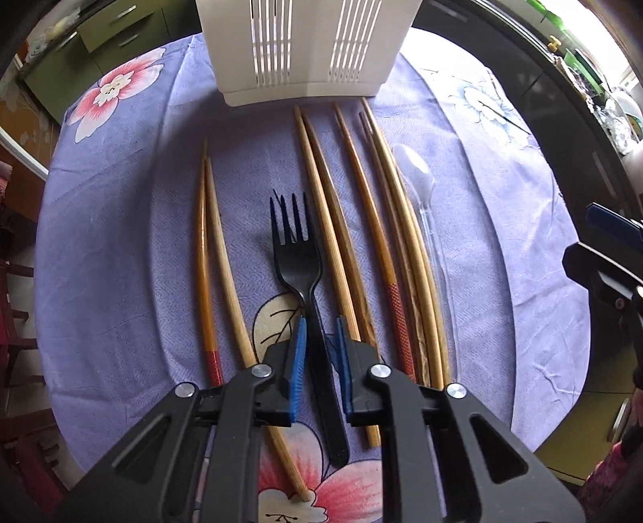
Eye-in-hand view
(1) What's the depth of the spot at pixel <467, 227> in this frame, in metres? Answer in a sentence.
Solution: The estimated depth of the spot at pixel <467, 227> from the camera is 0.159 metres.
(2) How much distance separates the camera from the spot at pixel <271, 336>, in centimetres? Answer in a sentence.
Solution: Relative to the camera, the spot at pixel <271, 336> sits at a depth of 13.0 centimetres.
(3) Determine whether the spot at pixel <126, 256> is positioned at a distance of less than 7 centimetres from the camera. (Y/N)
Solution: N
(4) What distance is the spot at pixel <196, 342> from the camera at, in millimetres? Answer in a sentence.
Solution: The spot at pixel <196, 342> has a depth from the camera of 125 millimetres.
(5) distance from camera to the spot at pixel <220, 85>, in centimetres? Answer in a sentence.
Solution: The estimated depth of the spot at pixel <220, 85> from the camera is 13.5 centimetres.
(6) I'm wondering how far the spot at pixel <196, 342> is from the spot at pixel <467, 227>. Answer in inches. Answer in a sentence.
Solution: Measured in 3D, the distance from the spot at pixel <467, 227> to the spot at pixel <196, 342> is 7.8 inches.
